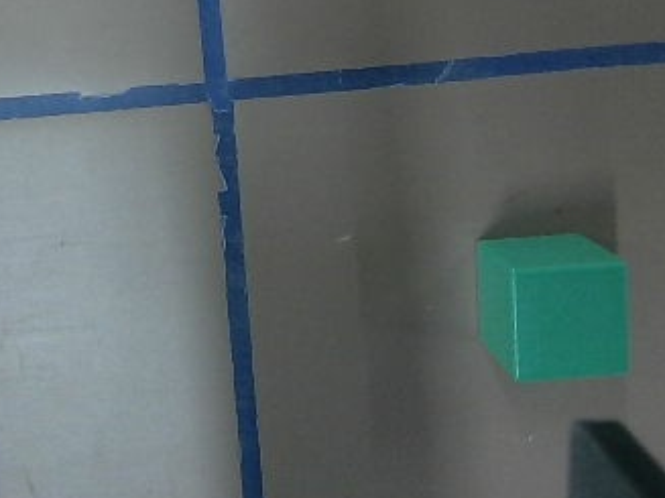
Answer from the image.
<question>gripper aperture needed for the green block seen at (554, 293) in metres?</question>
<answer>0.064 meters.</answer>
<question>How far does the camera sit from the green block seen at (554, 293) in metres?</question>
<answer>0.390 meters.</answer>
